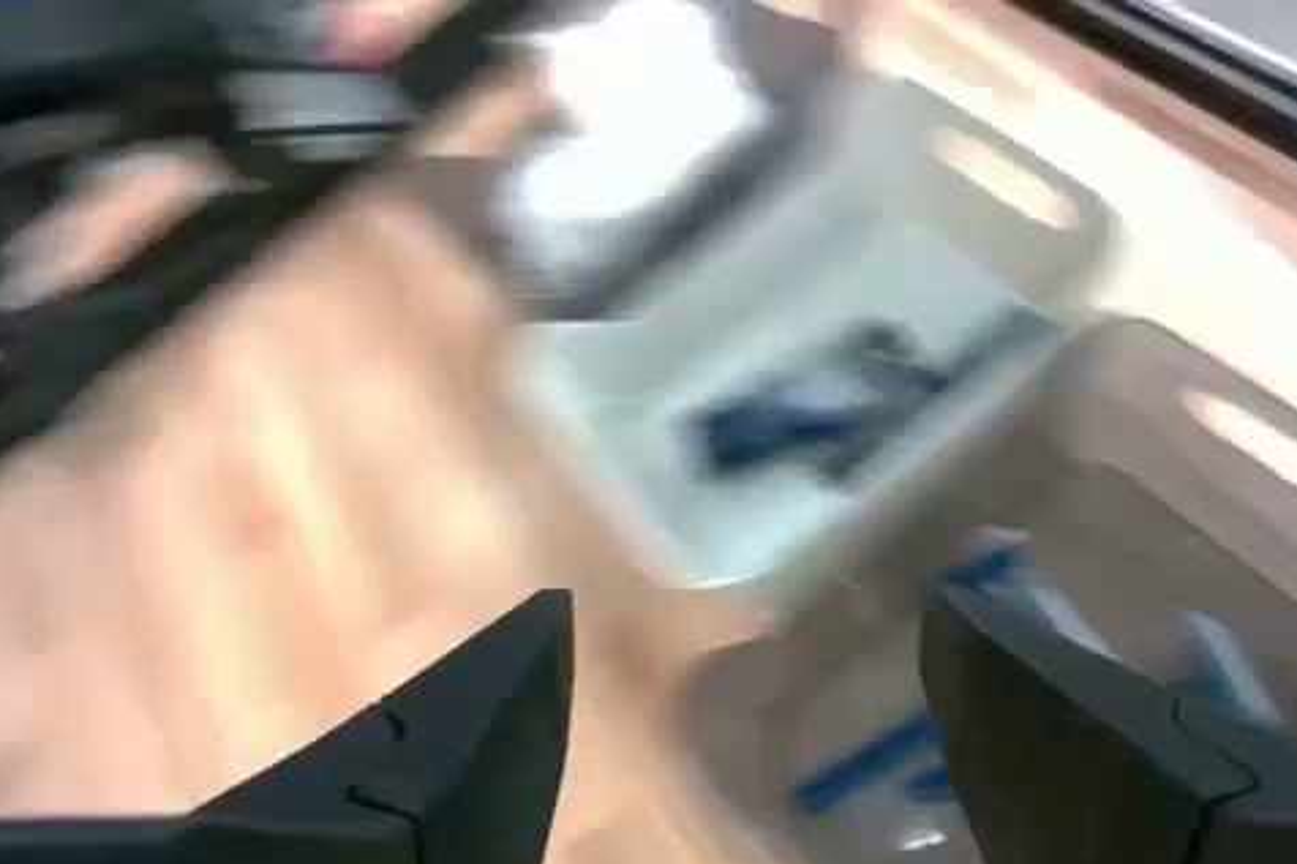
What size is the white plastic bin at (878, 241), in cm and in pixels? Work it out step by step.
True size ≈ 21.2 cm
Opposite edges: (610, 511), (1050, 166)
Size in the image = √((1050 - 610)² + (511 - 166)²) = 559 px
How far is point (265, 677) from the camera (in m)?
0.40
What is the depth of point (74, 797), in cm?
40.8
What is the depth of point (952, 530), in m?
0.33
